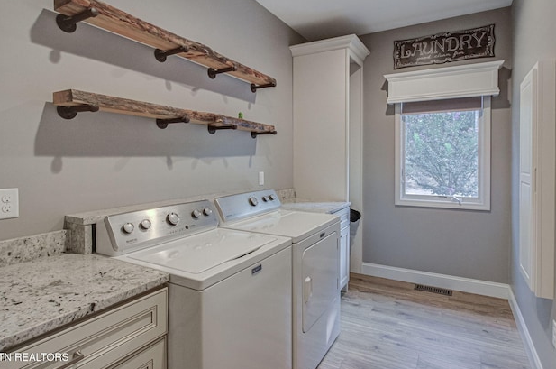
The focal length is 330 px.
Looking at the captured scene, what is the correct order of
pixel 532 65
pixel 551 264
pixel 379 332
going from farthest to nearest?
pixel 379 332 → pixel 532 65 → pixel 551 264

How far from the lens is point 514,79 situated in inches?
108

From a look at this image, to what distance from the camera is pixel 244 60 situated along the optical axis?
2607 millimetres

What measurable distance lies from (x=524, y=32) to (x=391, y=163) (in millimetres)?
1502

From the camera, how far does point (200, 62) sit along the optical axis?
2.08 m

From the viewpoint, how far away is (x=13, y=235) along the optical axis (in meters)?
1.30

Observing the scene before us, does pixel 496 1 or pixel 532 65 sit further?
pixel 496 1

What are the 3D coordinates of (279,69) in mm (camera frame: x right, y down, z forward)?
(17, -1070, 3105)

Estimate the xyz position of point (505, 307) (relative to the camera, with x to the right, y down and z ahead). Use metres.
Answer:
(1.95, 1.05, 2.86)

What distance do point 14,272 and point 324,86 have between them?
8.90ft

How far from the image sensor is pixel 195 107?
214cm

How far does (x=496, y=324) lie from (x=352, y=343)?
119cm

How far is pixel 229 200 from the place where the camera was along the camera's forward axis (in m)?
2.14

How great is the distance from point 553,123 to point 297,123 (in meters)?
2.06

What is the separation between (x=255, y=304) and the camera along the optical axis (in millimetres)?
1450

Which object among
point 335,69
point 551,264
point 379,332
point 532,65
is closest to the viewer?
point 551,264

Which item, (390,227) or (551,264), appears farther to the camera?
(390,227)

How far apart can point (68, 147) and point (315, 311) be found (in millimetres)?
1579

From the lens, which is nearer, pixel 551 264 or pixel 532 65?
pixel 551 264

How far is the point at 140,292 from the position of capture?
111cm

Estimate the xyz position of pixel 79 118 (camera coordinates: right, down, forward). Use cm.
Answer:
(-90, -30, 151)

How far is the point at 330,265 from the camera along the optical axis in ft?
7.26

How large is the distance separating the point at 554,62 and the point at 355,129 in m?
2.00
